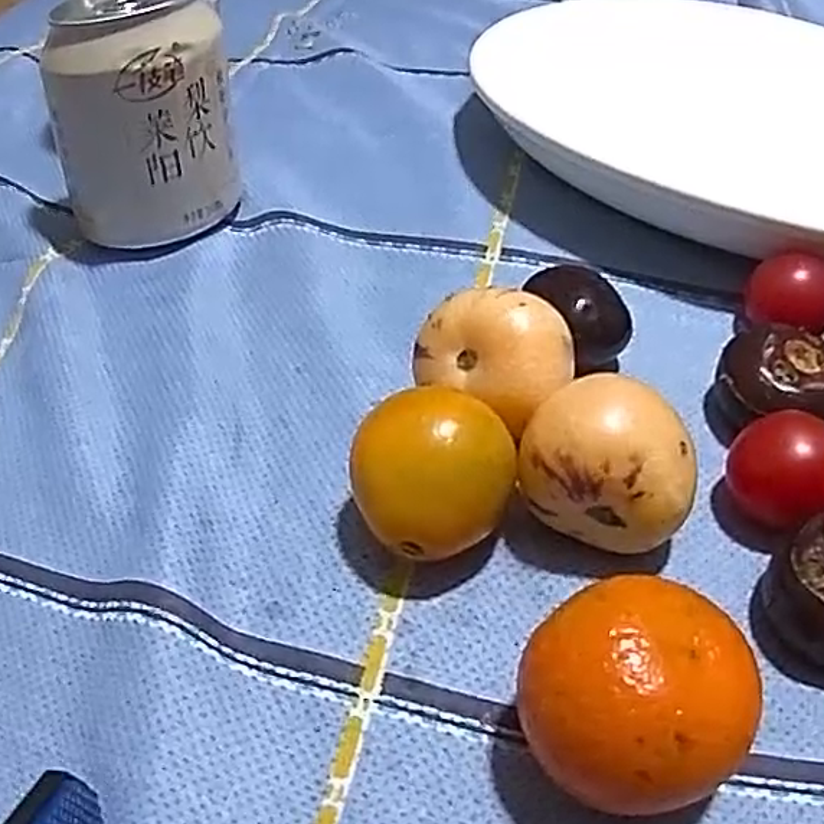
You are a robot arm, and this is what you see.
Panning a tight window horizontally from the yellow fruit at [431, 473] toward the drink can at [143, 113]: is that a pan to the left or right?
left
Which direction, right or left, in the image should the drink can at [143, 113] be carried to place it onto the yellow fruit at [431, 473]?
right
